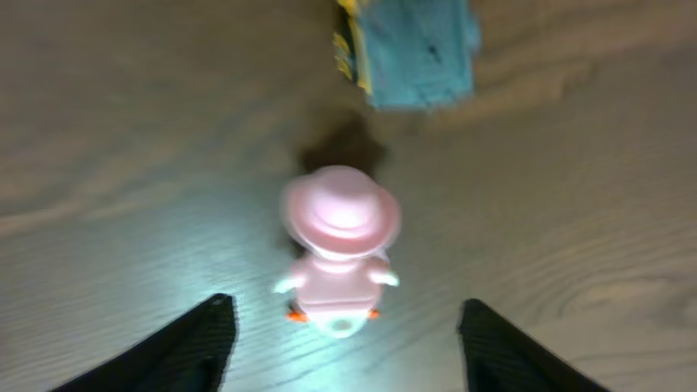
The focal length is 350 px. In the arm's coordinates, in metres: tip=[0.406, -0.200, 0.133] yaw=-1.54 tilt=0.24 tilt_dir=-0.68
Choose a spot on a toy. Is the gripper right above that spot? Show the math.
Toy: at (342, 216)
Going straight down, the gripper lands at: (316, 216)
Offset right in the picture ~ 0.014 m
Offset up in the picture ~ 0.001 m
Picture right, in the arm's axes = (cos(yaw), sin(yaw)) = (cos(-1.54), sin(-1.54)) = (0.031, -1.000)
Picture up, in the arm's axes = (-sin(yaw), cos(yaw)) = (1.000, 0.031)
Move = offset right * picture right + offset up * picture up = 0.014 * (0.031, -1.000) + 0.001 * (1.000, 0.031) = (0.001, -0.014) m
Goal = tip + move = (0.406, -0.200) + (0.001, -0.014) = (0.407, -0.214) m
Distance to move = sqrt(0.001**2 + (-0.014)**2) = 0.014 m
Lined up (within 0.02 m)? 0.014 < 0.02, so yes
